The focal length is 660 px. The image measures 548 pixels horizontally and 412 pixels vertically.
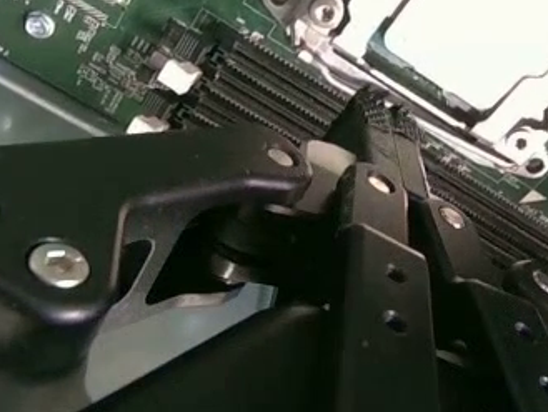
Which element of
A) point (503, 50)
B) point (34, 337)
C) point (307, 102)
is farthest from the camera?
point (307, 102)

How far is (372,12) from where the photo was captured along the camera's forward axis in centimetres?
17.0

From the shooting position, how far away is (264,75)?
18.9cm

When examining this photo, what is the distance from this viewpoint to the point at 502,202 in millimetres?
209

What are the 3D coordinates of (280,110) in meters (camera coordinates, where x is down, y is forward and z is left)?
(-0.028, 0.196, -0.002)

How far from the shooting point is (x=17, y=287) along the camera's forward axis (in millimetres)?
68

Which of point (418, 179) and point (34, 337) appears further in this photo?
point (418, 179)

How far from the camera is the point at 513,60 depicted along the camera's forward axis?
6.82 inches

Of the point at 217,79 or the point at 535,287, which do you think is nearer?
the point at 535,287

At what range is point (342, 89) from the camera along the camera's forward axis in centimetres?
18.9

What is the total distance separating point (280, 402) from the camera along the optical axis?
2.89 inches

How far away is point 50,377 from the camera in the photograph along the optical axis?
0.073 m

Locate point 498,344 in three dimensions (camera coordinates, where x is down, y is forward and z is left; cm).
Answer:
(1.8, 8.6, -3.0)

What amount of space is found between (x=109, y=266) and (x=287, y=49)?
125 mm

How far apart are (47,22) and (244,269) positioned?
0.385 ft

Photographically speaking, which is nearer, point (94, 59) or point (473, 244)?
point (473, 244)

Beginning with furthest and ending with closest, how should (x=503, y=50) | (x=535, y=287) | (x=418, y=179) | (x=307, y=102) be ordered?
(x=307, y=102) > (x=503, y=50) > (x=418, y=179) > (x=535, y=287)

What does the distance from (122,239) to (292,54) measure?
0.119 meters

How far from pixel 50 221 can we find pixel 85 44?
0.424 feet

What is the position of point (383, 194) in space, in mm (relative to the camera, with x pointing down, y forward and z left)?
(-2, 117, -20)

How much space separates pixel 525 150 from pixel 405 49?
50 mm

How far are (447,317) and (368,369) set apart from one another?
0.105 ft

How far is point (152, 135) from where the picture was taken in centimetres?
10.0
